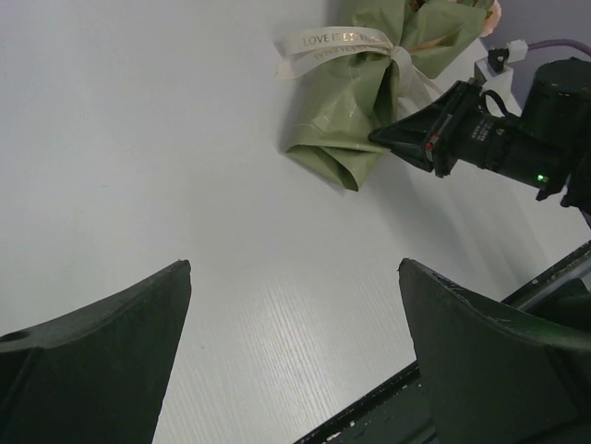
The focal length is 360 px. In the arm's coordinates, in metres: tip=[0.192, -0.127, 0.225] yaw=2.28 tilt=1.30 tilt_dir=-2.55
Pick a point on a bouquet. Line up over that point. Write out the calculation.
Bouquet: pixel (355, 110)
Spot straight below the gripper: (204, 327)
Error right in the image: about 0.158 m
Error up in the image: about 0.269 m
Image right, in the arm's axes = (cos(yaw), sin(yaw)) = (cos(2.28), sin(2.28)) = (-0.651, 0.759)
Image up, in the arm's axes = (-sin(yaw), cos(yaw)) = (-0.759, -0.651)
Move = error right * image right + error up * image up = 0.158 * (-0.651, 0.759) + 0.269 * (-0.759, -0.651) = (-0.307, -0.055) m
Goal = tip + move = (0.192, -0.127) + (-0.307, -0.055) = (-0.115, -0.182) m
Distance to move = sqrt((-0.307)^2 + (-0.055)^2) = 0.312 m
Lined up before moving (within 0.02 m)? 0.312 >= 0.02, so no
